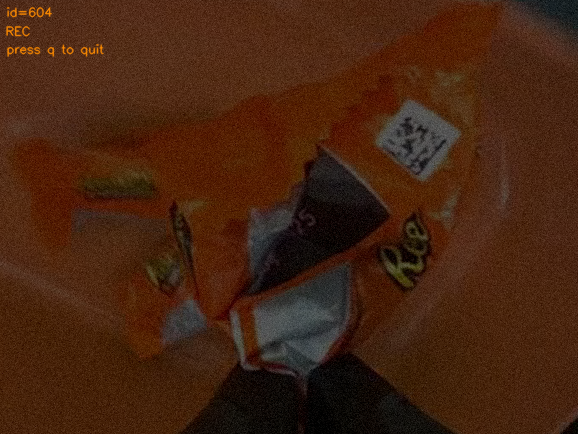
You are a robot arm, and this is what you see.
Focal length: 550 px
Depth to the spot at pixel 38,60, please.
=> 0.190 m from the camera.
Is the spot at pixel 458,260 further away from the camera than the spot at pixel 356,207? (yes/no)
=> yes
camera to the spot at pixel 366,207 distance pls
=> The depth is 0.093 m.
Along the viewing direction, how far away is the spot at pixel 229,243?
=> 0.093 m.
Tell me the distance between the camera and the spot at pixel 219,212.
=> Its depth is about 0.093 m.
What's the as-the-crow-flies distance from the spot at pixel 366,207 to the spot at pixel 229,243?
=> I get 0.023 m.
